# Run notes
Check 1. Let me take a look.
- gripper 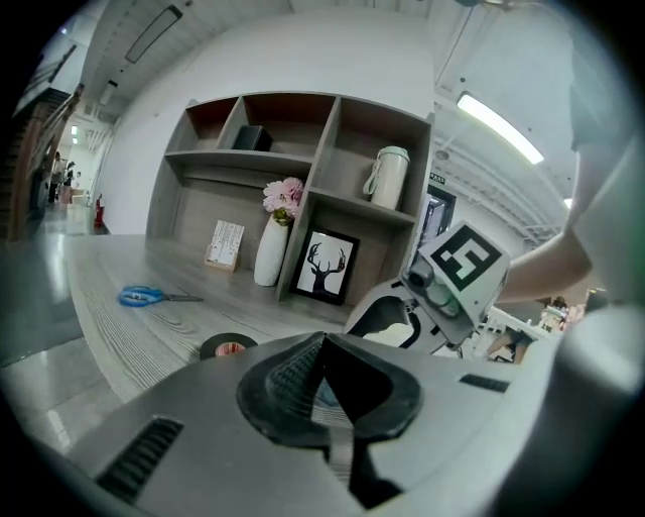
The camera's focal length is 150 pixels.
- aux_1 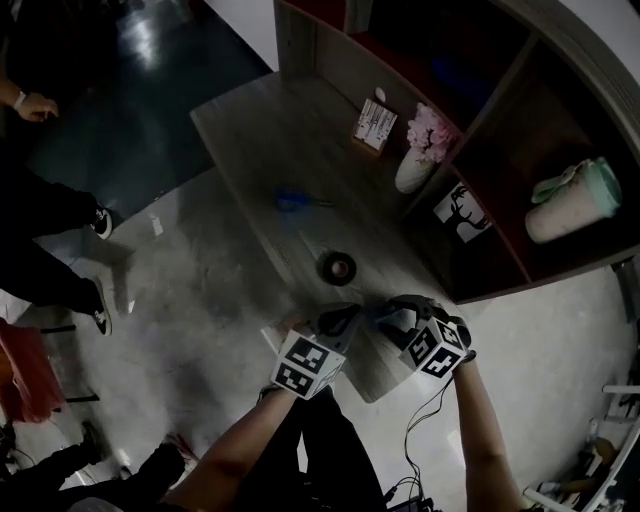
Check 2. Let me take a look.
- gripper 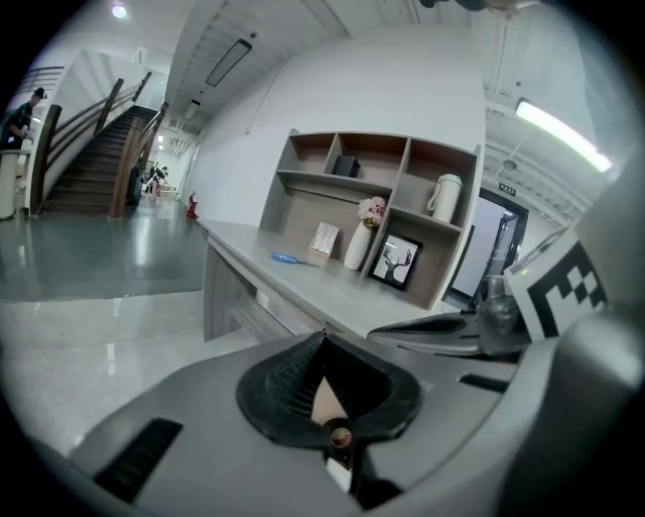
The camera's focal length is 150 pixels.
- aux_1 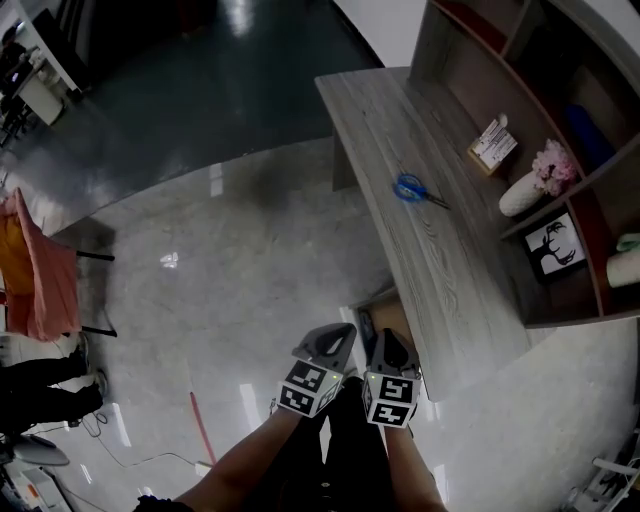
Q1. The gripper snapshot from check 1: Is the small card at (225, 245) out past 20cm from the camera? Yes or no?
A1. Yes

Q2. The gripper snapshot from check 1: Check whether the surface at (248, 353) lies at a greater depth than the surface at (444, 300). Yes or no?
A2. No

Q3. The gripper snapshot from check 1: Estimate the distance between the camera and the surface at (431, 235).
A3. 303.3cm

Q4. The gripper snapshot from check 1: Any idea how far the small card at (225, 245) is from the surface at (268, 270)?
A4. 17.4cm

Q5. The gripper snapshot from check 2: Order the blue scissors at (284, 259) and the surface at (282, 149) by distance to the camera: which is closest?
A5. The blue scissors at (284, 259)

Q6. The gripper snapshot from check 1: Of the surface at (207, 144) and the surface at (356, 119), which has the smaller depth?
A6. The surface at (356, 119)

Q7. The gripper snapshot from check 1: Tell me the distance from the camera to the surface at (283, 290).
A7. 37.2cm

